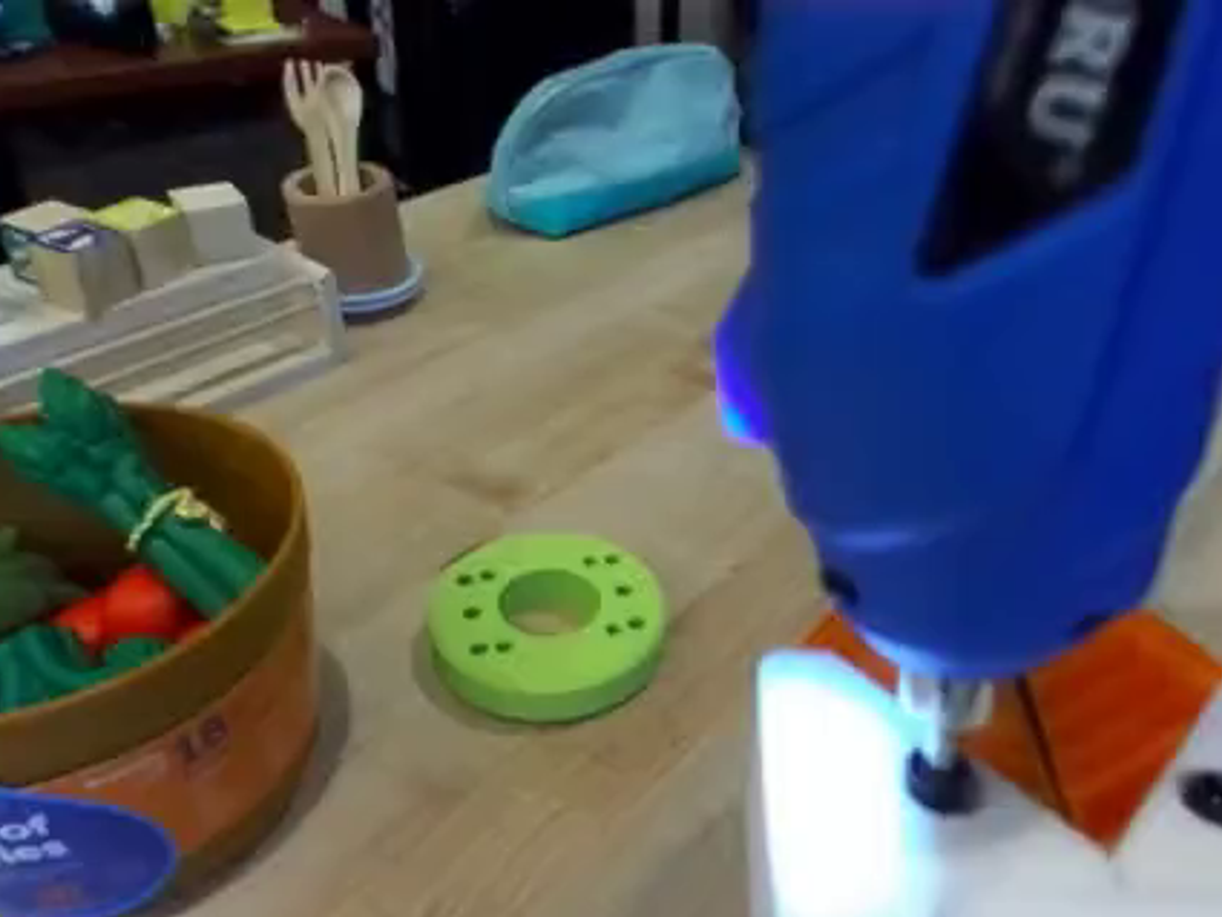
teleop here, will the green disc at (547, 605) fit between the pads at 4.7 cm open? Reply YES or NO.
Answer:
NO
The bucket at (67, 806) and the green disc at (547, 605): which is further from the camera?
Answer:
green disc
